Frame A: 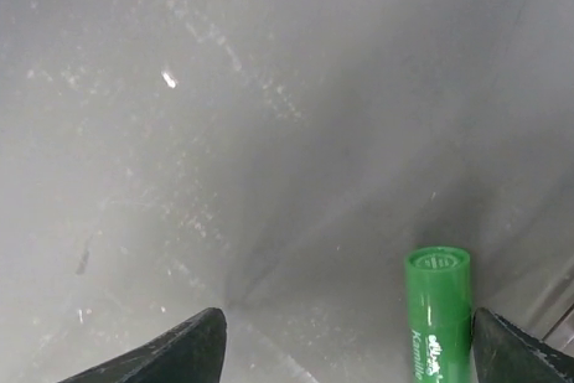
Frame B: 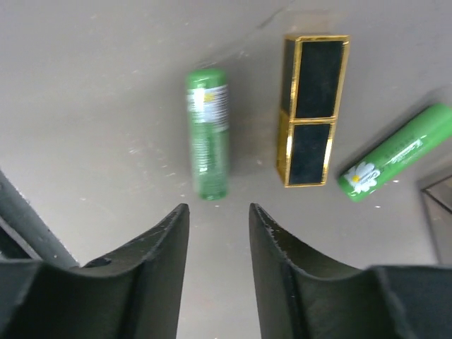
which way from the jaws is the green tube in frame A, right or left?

Right.

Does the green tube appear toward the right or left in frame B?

Right.

